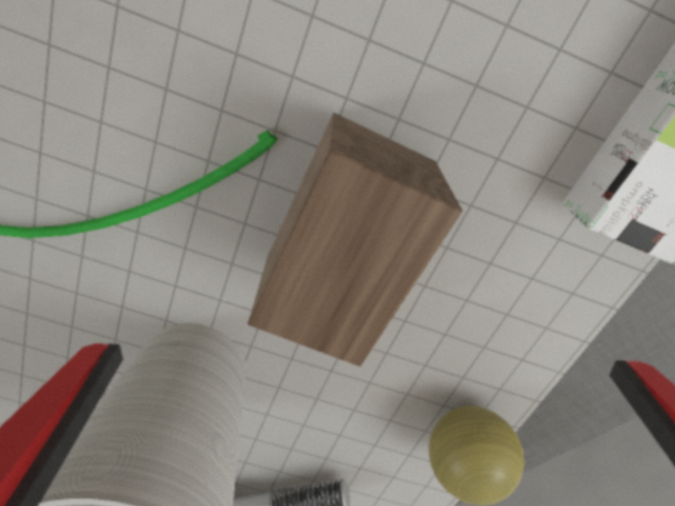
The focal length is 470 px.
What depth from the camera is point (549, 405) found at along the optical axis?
0.928 ft

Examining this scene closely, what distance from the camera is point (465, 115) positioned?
0.660ft

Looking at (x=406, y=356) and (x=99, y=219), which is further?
(x=406, y=356)

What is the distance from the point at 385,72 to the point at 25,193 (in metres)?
0.175

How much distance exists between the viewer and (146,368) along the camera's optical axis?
22.0 centimetres

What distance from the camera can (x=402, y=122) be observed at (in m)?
0.203

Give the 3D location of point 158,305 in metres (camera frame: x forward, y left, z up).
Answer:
(0.251, 0.096, -0.028)

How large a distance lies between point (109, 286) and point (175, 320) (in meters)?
0.038

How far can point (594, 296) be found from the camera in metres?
0.244

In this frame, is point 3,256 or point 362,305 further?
point 3,256

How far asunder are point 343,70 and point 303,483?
265 mm

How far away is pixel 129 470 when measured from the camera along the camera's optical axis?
0.543ft

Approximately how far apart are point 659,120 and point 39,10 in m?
0.242

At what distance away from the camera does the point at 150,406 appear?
0.195 metres

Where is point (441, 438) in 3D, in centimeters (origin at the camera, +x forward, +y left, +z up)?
(25.7, -5.6, -10.0)

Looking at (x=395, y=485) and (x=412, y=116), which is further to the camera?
(x=395, y=485)

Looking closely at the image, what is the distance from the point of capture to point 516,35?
186 mm
